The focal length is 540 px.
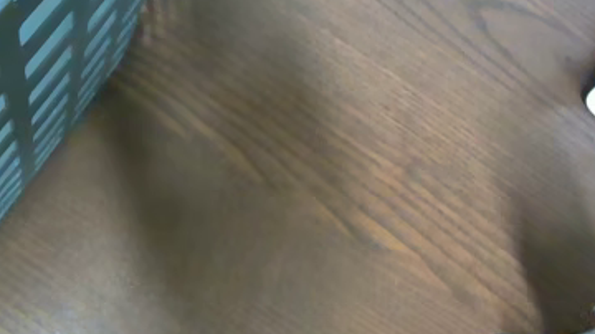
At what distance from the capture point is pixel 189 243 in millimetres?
354

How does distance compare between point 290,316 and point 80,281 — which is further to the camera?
point 290,316

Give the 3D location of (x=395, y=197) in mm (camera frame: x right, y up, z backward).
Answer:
(72, -23, -420)

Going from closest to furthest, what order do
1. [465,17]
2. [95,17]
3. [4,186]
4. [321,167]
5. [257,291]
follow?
1. [95,17]
2. [4,186]
3. [257,291]
4. [321,167]
5. [465,17]

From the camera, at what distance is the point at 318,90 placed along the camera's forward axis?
0.426 meters

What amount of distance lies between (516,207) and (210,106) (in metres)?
0.256

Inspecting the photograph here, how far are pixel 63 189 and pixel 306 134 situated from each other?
0.591ft

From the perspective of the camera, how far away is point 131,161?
1.170ft

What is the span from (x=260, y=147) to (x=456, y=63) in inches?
7.75

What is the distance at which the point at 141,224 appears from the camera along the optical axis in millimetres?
347

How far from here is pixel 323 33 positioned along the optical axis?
1.457ft

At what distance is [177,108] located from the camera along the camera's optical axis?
38.1 cm

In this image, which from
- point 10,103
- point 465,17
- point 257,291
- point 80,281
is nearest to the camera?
point 10,103

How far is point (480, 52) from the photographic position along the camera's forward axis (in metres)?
0.494

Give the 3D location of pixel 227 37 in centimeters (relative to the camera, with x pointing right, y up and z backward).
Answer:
(-5.5, 10.0, -41.3)

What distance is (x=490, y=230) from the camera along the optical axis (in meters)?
0.440

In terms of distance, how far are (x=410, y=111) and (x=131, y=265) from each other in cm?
25.1

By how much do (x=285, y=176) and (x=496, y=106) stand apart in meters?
0.203

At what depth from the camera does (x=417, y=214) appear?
1.387 feet

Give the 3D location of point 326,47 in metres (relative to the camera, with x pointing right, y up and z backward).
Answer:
(0.021, 0.096, -0.441)

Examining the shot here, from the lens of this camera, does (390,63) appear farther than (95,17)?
Yes

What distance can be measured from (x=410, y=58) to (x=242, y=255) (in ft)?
0.731
